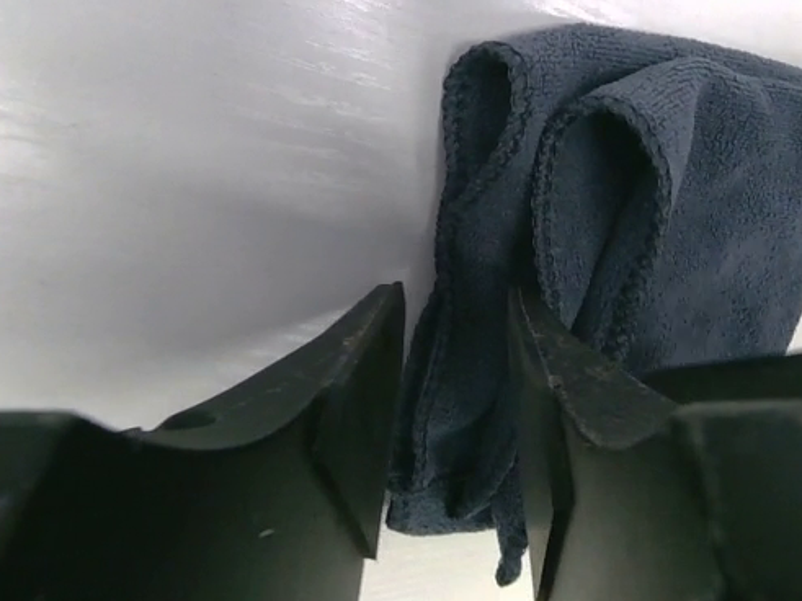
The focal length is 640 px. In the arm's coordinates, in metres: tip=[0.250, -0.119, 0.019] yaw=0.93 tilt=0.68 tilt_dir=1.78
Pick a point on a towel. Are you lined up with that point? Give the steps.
Towel: pixel (665, 182)
Where the gripper would land if lowered straight down: (454, 297)
Gap right in the picture: about 0.039 m
Gap up in the picture: about 0.028 m
Picture right, in the arm's axes = (cos(yaw), sin(yaw)) = (cos(0.93), sin(0.93)) = (0.598, 0.802)
Picture up, in the arm's axes = (-sin(yaw), cos(yaw)) = (-0.802, 0.598)
Move = gap right * picture right + gap up * picture up = 0.039 * (0.598, 0.802) + 0.028 * (-0.802, 0.598) = (0.001, 0.048) m
Goal = tip + move = (0.250, -0.119) + (0.001, 0.048) = (0.251, -0.071) m
Length of the move = sqrt(0.001^2 + 0.048^2) = 0.048 m
Lined up (within 0.02 m)? 0.048 >= 0.02, so no
